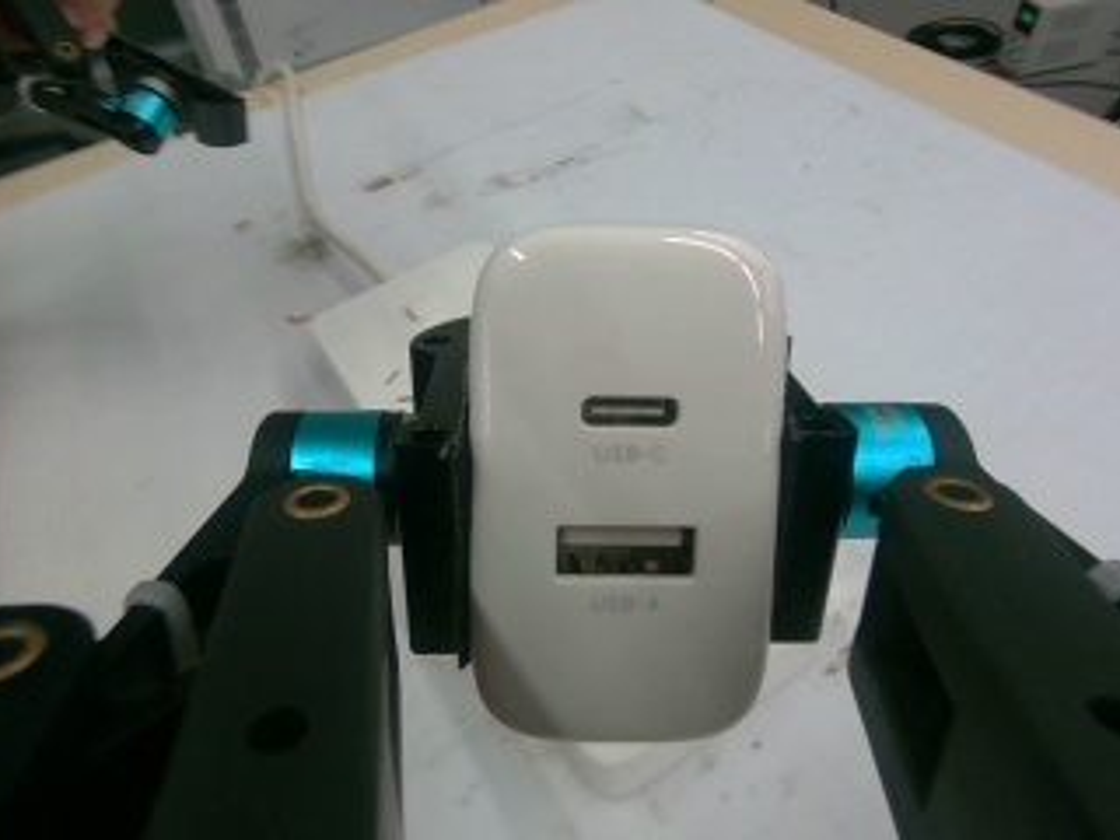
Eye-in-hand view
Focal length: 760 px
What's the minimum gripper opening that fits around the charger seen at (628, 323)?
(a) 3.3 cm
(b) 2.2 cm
a
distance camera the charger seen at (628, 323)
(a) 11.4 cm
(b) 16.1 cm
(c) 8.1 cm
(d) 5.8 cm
c
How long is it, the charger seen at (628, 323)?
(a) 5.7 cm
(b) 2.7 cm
a
